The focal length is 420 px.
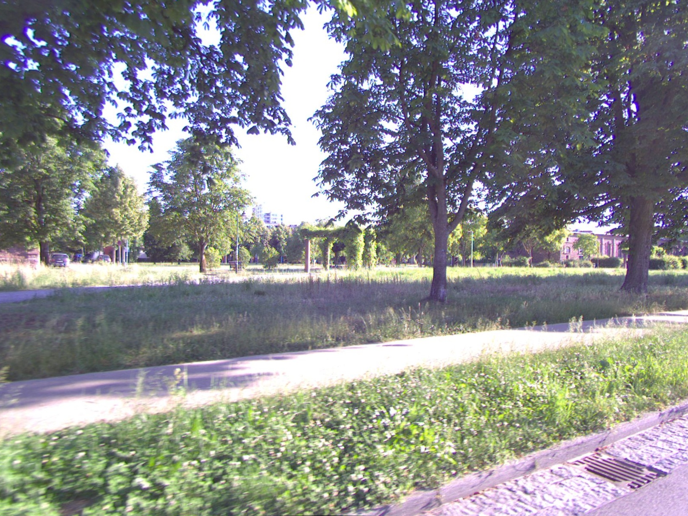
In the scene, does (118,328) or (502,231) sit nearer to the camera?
(118,328)

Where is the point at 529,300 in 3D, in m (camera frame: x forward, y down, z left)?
(10.44, 1.00, -4.49)

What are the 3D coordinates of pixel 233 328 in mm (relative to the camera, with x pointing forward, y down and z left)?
(6600, 1071, 1743)

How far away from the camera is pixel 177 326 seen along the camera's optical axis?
6.51m

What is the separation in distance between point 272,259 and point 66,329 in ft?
159

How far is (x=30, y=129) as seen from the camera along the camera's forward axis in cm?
867

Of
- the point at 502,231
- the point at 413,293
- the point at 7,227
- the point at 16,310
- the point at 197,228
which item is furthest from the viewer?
the point at 197,228

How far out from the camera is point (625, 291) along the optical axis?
14699mm

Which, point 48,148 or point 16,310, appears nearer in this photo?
point 16,310

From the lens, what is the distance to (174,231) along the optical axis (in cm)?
3463

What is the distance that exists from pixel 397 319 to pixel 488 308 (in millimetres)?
3149

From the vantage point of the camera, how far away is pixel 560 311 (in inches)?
396

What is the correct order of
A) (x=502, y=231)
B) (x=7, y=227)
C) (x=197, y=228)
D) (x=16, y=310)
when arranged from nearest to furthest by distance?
1. (x=16, y=310)
2. (x=502, y=231)
3. (x=7, y=227)
4. (x=197, y=228)

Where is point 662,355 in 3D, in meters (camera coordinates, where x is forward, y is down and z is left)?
(5.73, 1.24, -4.20)

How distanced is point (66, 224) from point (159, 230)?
21.1ft

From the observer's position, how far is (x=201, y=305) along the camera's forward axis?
8.28 m

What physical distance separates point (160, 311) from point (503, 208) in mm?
13330

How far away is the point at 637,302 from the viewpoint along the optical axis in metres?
12.2

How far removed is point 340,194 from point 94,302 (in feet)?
24.0

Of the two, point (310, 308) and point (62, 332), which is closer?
point (62, 332)

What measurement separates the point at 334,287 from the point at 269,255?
43463 mm

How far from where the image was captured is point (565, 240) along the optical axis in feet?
265

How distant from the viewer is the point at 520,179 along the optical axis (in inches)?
652
